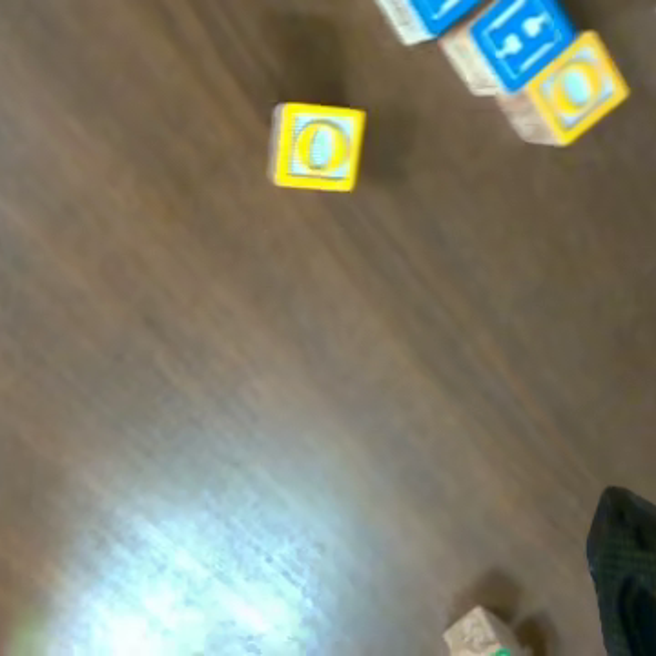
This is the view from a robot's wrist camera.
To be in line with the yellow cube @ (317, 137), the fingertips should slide 21 mm to the right.
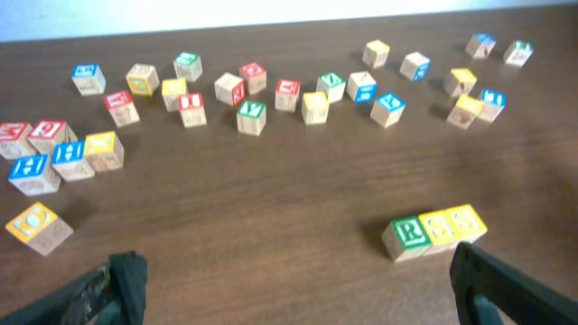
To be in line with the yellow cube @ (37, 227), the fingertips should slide 224 mm to the left.
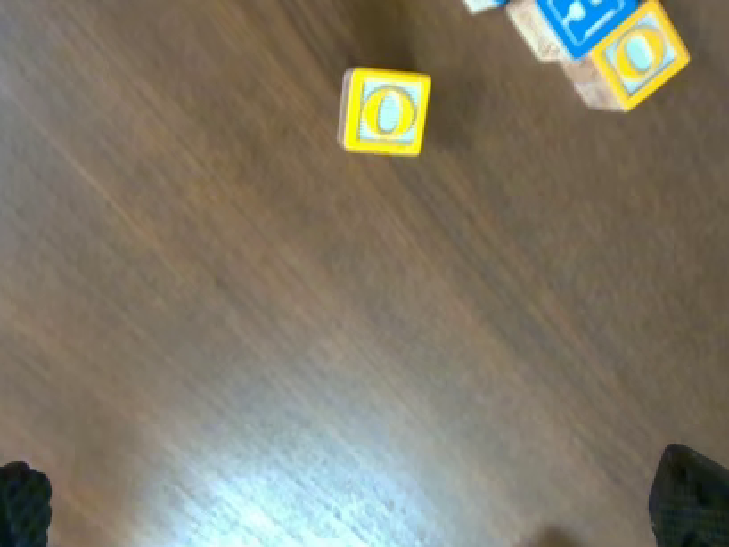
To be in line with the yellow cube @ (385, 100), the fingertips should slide 21 mm to the right.
